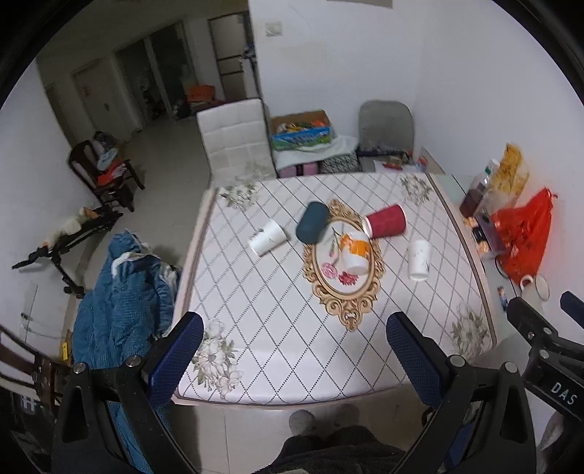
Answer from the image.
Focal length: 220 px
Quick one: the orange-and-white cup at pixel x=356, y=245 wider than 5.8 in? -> nope
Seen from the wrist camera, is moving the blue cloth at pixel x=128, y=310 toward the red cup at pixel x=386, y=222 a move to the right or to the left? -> right
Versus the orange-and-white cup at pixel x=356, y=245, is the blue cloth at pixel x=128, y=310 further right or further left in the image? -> left
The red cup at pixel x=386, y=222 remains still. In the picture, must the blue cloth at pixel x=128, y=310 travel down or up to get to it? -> up
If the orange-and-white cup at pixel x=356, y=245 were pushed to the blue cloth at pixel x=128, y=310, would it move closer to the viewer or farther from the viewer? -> farther
